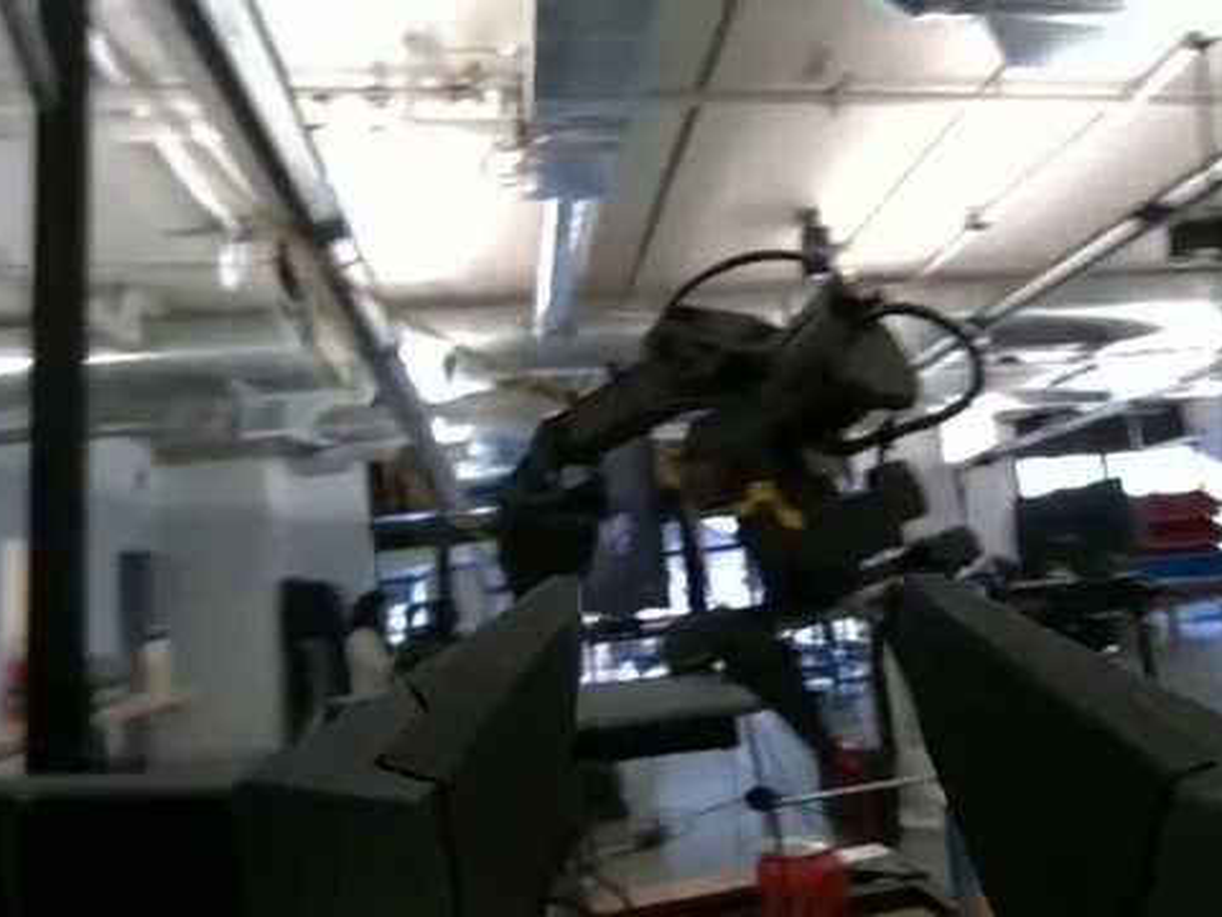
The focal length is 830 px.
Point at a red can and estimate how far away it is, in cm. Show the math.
Location: (800, 867)
Endpoints: (757, 877), (846, 877)
Size in the image = 846 - 757 = 89 px
True size ≈ 6.3 cm
Distance from the camera = focal length · true size / size in the image = 830 · 6.3 / 89 = 58.8 cm
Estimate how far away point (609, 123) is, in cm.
273.3
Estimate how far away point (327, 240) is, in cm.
254.5
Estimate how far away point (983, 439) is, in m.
4.915
